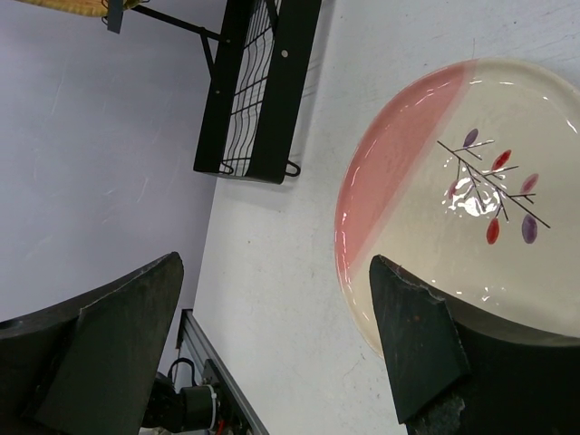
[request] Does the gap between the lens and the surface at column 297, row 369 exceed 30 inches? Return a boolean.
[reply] False
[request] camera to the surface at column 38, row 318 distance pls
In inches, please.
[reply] 3.1 inches
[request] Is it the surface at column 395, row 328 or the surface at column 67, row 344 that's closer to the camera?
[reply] The surface at column 67, row 344
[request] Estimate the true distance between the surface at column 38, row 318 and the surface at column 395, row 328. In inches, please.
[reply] 3.9 inches
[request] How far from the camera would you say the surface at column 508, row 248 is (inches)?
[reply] 7.5 inches
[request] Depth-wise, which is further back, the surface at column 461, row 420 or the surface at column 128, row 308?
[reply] The surface at column 128, row 308
